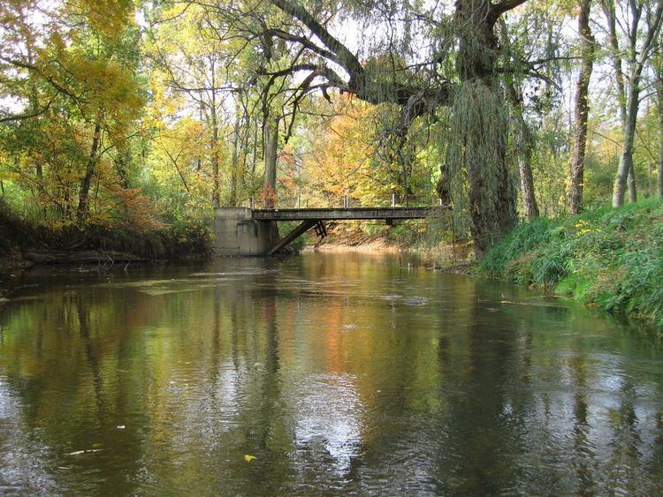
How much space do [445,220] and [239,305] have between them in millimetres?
7825

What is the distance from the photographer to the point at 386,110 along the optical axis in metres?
16.2

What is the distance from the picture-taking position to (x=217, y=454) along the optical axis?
3.81 m

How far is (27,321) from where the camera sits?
939 cm

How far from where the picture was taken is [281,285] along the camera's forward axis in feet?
52.8

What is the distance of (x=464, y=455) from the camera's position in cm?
379

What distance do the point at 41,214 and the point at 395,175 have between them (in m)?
14.5

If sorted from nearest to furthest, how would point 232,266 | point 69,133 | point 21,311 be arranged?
point 21,311 → point 69,133 → point 232,266

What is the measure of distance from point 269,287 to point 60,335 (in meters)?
7.73

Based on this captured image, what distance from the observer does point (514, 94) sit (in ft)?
52.4

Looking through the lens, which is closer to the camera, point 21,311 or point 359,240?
point 21,311

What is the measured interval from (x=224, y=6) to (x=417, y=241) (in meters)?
9.13

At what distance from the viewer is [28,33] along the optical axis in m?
15.1

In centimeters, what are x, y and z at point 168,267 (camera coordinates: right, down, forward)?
(-661, 79, 2362)

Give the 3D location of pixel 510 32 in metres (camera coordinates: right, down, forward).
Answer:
(5.00, -6.05, 16.28)

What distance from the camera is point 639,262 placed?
958cm

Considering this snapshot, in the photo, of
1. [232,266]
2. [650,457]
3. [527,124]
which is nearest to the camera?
[650,457]

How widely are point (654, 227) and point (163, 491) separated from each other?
10038 mm

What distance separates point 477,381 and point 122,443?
3.29 metres

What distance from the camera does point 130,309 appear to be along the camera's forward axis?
1097 centimetres

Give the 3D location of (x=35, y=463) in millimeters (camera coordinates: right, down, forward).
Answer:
(-1849, 1348, 3643)

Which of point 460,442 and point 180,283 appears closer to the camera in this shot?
point 460,442

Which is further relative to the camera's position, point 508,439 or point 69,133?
point 69,133
